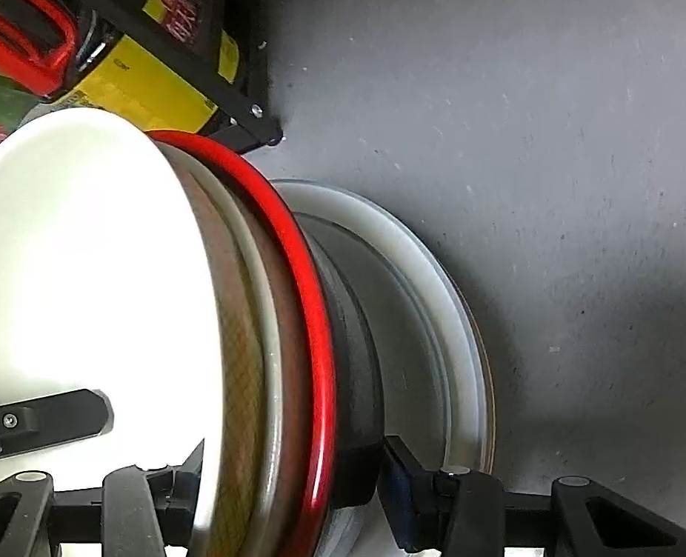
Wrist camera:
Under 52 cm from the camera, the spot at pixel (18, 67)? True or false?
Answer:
True
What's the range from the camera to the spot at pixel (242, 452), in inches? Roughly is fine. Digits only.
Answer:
4
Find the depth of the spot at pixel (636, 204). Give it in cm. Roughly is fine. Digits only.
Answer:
20
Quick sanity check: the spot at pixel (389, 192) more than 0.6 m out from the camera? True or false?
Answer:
False
